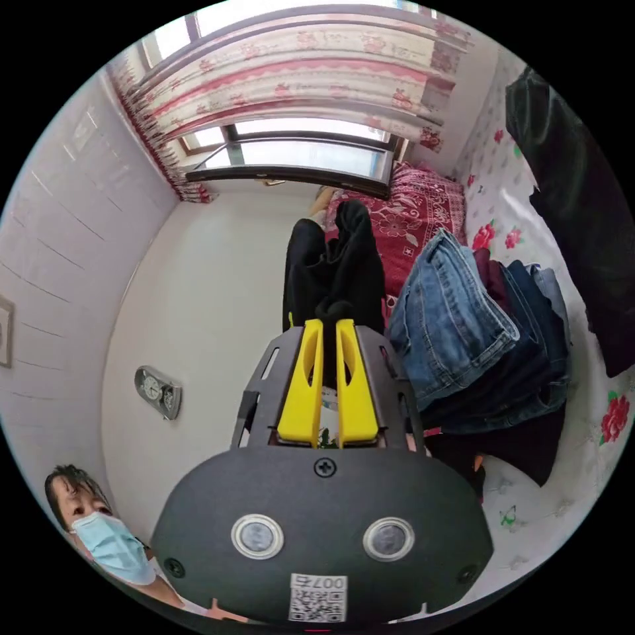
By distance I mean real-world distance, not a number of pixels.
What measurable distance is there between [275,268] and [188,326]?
0.845 m

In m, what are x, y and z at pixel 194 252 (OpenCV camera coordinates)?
(-1.156, -0.671, 1.439)

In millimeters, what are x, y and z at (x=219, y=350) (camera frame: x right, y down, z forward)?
(-711, 198, 1237)

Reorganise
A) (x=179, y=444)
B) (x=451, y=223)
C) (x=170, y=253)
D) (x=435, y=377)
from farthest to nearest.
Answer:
(x=170, y=253)
(x=179, y=444)
(x=451, y=223)
(x=435, y=377)

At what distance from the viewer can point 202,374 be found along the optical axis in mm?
1189

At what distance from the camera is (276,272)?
1390 millimetres

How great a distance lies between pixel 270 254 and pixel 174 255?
1031 millimetres

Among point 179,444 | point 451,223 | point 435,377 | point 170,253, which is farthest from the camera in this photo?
point 170,253

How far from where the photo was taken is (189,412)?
43.67 inches

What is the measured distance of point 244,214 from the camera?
1.531m

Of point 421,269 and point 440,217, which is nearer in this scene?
point 421,269

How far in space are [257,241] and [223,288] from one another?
0.490 metres

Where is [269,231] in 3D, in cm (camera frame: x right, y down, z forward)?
(-41.7, -81.2, 147.5)

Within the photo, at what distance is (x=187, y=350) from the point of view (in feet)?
4.034

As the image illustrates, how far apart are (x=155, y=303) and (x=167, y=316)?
0.233m

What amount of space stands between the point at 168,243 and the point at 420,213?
224.3 centimetres

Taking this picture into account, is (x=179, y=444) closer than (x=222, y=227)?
Yes

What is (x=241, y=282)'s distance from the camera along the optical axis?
4.480 feet

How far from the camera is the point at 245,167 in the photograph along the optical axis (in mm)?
944

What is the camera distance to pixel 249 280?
137.0 cm

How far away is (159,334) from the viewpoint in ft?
4.105

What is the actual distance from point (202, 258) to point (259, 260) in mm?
572

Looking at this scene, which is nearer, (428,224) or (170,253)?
(428,224)
